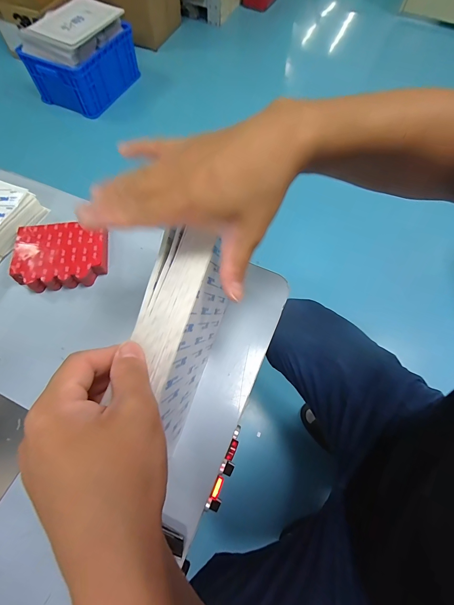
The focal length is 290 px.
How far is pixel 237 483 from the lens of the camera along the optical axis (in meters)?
0.761

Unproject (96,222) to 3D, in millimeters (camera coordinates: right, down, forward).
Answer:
(-94, -58, 210)

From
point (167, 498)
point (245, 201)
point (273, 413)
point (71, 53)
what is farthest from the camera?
point (71, 53)

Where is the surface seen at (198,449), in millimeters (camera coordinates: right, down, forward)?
(-31, 157, 312)

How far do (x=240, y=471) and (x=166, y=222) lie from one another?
2.509ft

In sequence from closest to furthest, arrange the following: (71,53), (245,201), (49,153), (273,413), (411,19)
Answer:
(245,201)
(273,413)
(71,53)
(49,153)
(411,19)

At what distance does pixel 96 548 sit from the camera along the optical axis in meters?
0.128

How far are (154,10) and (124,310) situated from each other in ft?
6.248

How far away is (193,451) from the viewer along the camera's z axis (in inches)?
12.14

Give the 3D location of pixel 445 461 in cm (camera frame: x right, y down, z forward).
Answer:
(31.6, 22.9, 42.1)

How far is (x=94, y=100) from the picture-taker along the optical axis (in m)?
1.319

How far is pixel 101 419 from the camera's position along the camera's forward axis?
149 mm

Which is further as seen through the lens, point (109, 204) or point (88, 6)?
point (88, 6)

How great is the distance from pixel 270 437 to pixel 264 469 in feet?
0.268

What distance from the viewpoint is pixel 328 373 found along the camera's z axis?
0.527 meters

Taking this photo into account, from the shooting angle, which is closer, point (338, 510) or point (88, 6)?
point (338, 510)

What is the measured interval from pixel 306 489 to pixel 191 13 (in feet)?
7.954

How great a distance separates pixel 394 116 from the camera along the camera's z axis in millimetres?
218

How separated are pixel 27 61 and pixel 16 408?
1583 mm

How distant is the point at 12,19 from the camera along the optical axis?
131.1cm

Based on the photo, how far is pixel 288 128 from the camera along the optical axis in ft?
0.643

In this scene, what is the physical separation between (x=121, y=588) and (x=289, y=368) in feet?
1.665
